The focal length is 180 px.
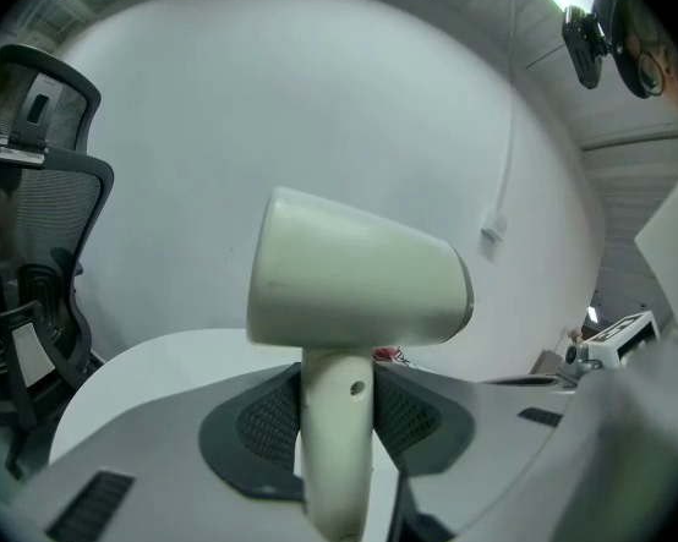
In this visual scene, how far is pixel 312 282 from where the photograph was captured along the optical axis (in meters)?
0.065

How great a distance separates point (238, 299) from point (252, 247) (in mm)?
153

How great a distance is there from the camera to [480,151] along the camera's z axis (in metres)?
0.510

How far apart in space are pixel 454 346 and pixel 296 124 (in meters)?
0.917

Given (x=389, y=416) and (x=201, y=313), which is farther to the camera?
(x=201, y=313)

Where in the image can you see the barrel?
(355, 288)

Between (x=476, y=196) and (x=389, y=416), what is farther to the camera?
(x=476, y=196)

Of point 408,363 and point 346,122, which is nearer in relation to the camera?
point 346,122

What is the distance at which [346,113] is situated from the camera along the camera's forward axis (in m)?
0.440

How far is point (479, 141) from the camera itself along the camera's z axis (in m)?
0.504

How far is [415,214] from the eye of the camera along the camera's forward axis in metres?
0.517

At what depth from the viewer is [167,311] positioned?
442 millimetres

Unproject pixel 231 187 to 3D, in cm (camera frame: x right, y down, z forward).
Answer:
(-28.8, -22.8, 43.3)

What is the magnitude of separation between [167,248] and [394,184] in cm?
69.6

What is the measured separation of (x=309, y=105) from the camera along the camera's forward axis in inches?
16.64

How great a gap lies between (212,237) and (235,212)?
0.321ft

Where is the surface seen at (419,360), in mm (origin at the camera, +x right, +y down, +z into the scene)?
(291, 321, 599)

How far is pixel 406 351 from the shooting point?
1.918ft
